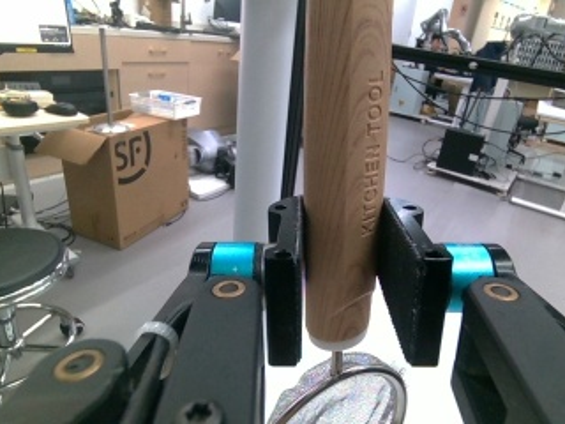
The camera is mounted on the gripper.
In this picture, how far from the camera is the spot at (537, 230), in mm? 2476 millimeters or so.
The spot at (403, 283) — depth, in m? 0.080 meters or so.
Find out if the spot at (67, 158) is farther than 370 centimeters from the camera No.
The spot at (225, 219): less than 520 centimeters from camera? Yes.
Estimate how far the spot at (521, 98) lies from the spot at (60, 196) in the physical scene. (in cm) It's about 350.8 centimeters.
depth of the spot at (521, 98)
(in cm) Around 313.3 centimeters.
